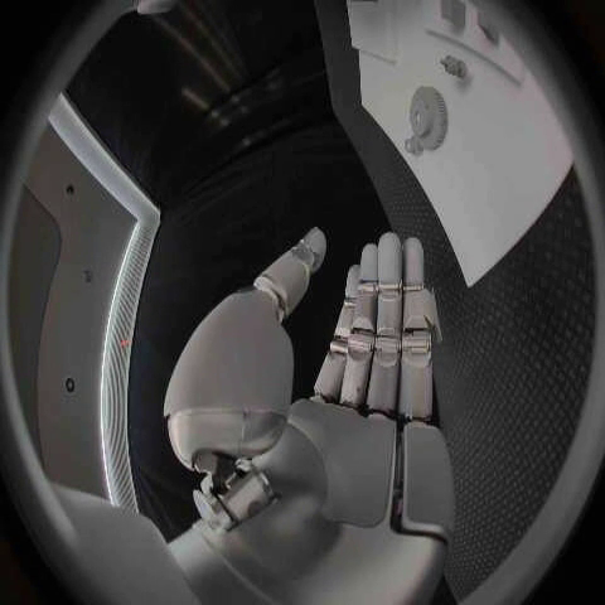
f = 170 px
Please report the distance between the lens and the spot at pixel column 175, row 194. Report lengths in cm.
136.6 centimeters
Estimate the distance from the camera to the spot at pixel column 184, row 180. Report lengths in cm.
129.1 centimeters
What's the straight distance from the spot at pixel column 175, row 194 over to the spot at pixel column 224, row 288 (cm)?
121.6 centimeters
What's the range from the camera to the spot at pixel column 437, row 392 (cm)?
23.5 centimeters
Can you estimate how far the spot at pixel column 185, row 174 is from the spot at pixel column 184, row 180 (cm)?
6.3 centimeters
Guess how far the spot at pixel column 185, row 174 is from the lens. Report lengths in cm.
124.9 centimeters
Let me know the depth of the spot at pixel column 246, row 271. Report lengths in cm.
101.3 centimeters
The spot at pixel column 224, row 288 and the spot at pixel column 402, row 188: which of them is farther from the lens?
the spot at pixel column 224, row 288
